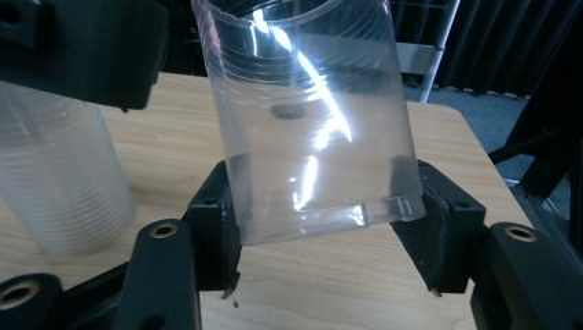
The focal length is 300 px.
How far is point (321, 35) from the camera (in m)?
0.071
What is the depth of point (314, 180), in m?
0.073
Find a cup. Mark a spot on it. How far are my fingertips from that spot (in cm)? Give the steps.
Where the fingertips would meet: at (314, 181), depth ≈ 11.2 cm
Cup: at (310, 124), depth ≈ 7.4 cm
Ahead = object depth − fingertip depth = 7.4 − 11.2 = -3.8 cm
Right of the fingertips ≈ -0.4 cm
Down from the fingertips ≈ -1.6 cm
Total distance = √(ahead² + right² + down²) = √((-3.8)² + (-0.4)² + (-1.6)²) = 4.1 cm
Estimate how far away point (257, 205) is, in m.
0.073
